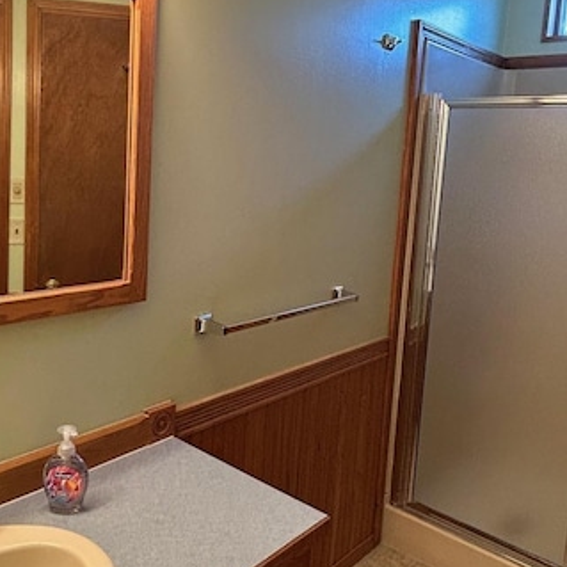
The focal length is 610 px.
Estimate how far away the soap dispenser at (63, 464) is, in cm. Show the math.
Edges: (66, 425), (66, 514)
Real size ≈ 17.7 cm
Size in the image = 514 − 425 = 89 px
Distance from the camera = focal length × real size / size in the image = 610 × 17.7 / 89 = 121.3 cm
